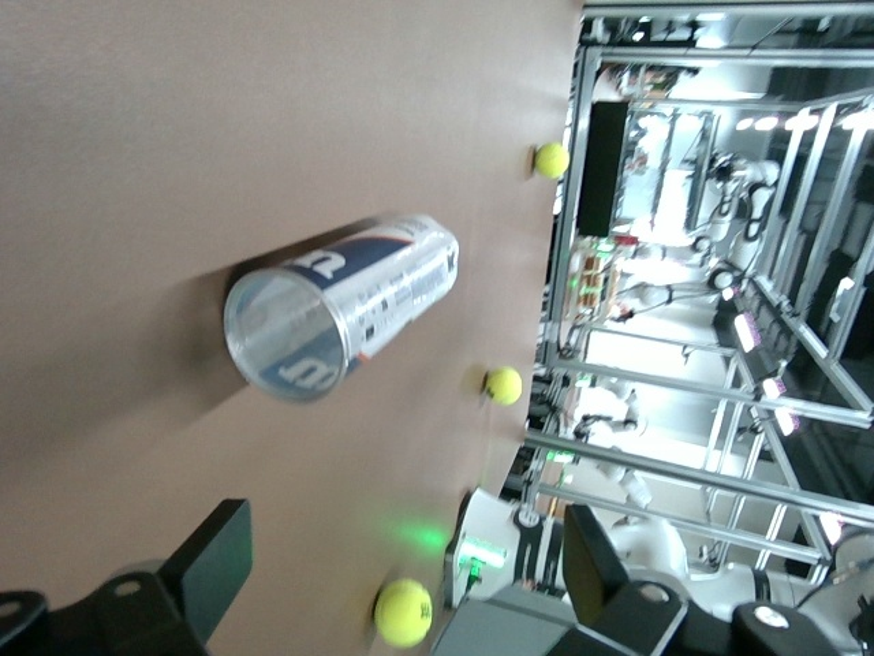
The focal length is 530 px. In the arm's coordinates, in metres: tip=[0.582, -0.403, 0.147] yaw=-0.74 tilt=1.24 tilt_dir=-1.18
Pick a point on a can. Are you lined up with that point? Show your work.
Can: pixel (310, 317)
Going straight down, the gripper lands at: (68, 432)
Gap right in the picture ≈ 0.098 m
Gap up in the picture ≈ 0.013 m
Picture right, in the arm's axes = (cos(yaw), sin(yaw)) = (cos(-0.74), sin(-0.74)) = (0.738, -0.674)
Picture up, in the arm's axes = (-sin(yaw), cos(yaw)) = (0.674, 0.738)
Move = gap right * picture right + gap up * picture up = 0.098 * (0.738, -0.674) + 0.013 * (0.674, 0.738) = (0.081, -0.056) m
New position = tip + move = (0.582, -0.403) + (0.081, -0.056) = (0.663, -0.459) m
Distance to move = sqrt(0.081^2 + (-0.056)^2) = 0.098 m
Lined up (within 0.02 m)? 0.098 >= 0.02, so no
